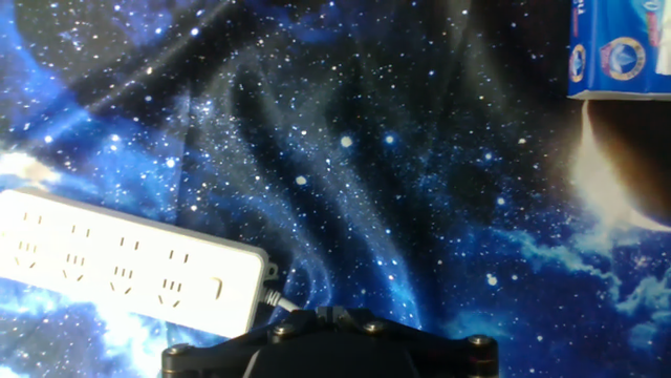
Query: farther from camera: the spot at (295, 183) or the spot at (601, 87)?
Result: the spot at (295, 183)
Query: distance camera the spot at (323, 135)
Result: about 39.8 cm
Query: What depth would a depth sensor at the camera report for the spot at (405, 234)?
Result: about 39.9 cm
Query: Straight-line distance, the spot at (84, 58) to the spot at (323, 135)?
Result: about 21.4 cm
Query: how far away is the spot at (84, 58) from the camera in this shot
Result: about 40.6 cm
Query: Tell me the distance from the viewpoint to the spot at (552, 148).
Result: about 39.2 cm
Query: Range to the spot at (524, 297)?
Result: about 40.5 cm
